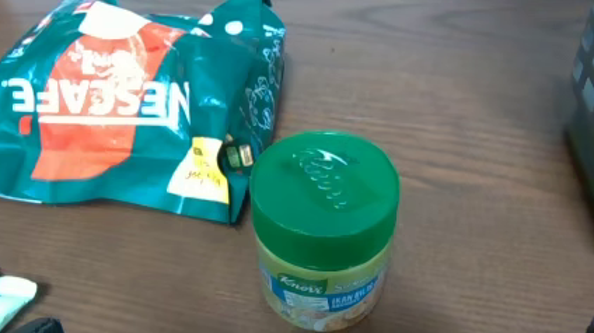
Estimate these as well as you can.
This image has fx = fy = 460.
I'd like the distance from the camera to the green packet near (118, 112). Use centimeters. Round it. 29 cm
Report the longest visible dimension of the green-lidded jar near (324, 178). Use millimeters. 99 mm
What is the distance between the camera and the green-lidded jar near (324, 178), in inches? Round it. 8 in
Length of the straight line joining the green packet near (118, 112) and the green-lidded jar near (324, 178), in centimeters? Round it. 16 cm
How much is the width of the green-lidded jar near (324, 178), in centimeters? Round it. 6 cm
